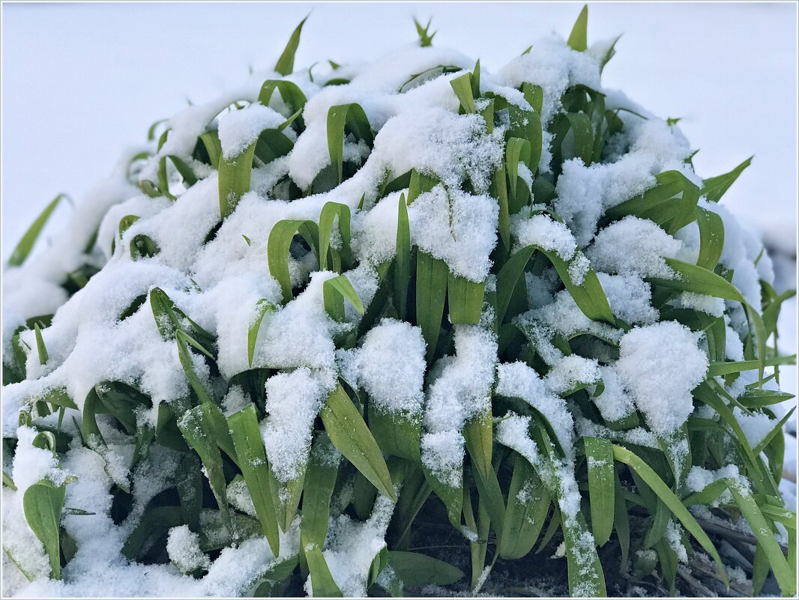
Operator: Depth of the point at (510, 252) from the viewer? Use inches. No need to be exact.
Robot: 27
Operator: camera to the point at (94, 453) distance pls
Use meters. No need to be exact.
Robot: 0.68
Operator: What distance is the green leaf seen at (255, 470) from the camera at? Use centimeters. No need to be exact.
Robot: 61
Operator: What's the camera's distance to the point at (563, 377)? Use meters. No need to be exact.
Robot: 0.66
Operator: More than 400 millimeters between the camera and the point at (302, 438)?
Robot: Yes.
